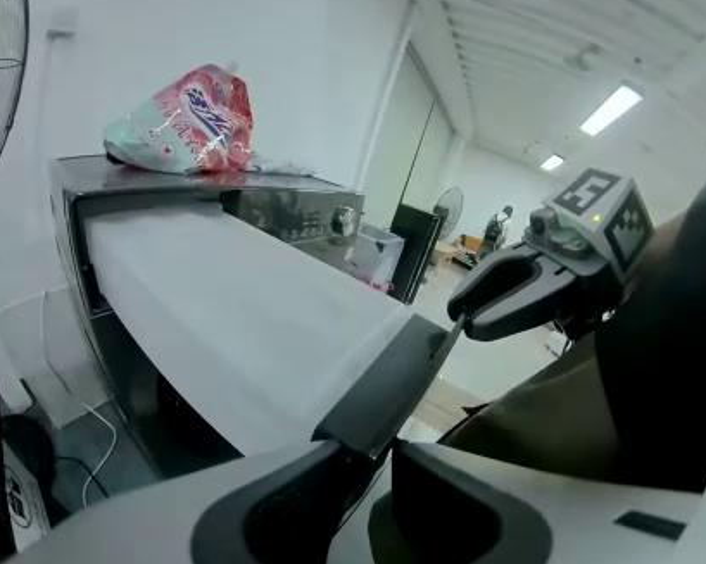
Identify whichever of the surface at x=451, y=95 and the surface at x=335, y=261 lies farther from the camera.
=> the surface at x=451, y=95
Which is farther out, the surface at x=190, y=221 or the surface at x=565, y=192?
=> the surface at x=190, y=221
Which lies at the greater depth: the surface at x=537, y=178 or the surface at x=413, y=100?
=> the surface at x=537, y=178
How far away from the viewer does the surface at x=427, y=307 sit?
=> 311 centimetres
